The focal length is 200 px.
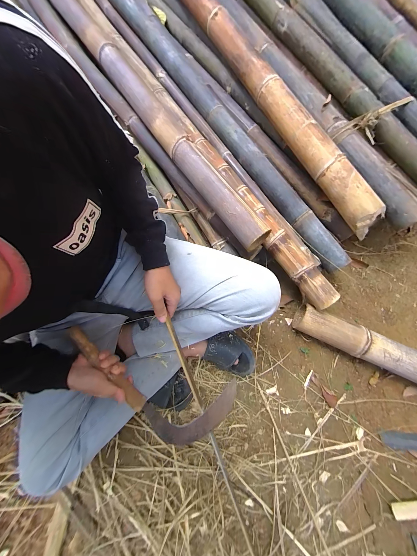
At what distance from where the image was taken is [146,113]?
0.66m

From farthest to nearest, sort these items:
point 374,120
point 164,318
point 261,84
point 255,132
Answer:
point 255,132
point 261,84
point 374,120
point 164,318

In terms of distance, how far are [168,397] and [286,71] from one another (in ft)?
3.74

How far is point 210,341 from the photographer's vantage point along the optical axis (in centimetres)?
54.7

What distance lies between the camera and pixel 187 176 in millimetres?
634

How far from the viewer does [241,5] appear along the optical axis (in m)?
0.81

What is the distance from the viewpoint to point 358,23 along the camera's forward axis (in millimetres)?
730

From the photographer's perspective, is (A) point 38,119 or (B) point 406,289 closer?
(A) point 38,119

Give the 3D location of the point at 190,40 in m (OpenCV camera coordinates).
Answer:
(-0.079, -1.028, 0.874)

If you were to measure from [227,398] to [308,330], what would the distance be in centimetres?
32.1

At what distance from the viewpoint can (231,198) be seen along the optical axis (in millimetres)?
540

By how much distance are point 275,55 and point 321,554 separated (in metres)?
1.54

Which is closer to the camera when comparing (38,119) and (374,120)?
(38,119)

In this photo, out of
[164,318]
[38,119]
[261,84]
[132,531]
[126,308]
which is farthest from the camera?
[261,84]

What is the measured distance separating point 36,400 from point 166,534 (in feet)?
1.56

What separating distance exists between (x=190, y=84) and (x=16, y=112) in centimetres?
84.9

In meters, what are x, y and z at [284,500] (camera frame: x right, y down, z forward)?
(0.206, 0.606, 0.549)

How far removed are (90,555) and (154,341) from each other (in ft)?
1.84

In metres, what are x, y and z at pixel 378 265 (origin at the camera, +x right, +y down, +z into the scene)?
(0.605, -0.045, 0.717)

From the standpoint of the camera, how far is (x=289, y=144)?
674mm

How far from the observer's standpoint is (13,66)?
134 millimetres

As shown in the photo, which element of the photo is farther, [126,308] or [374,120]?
[374,120]

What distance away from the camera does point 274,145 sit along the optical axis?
75.2cm
